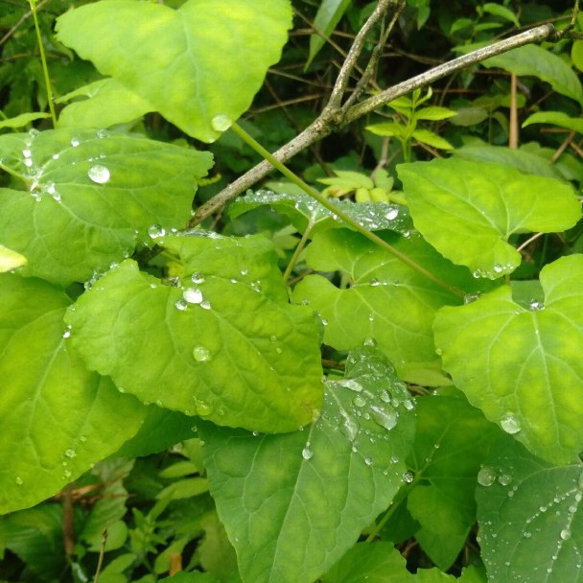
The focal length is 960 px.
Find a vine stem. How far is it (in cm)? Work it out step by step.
Location: (338, 210)
Edges: (231, 128), (462, 296)
Size in the image = √((462 - 231)² + (296 - 128)²) = 286 px
Physical size ≈ 9.1 cm
Depth = focal length × physical size / size in the image = 960 × 9.1 / 286 = 30.5 cm
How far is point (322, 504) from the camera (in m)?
0.29
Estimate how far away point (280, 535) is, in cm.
28.4
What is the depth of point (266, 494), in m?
0.29
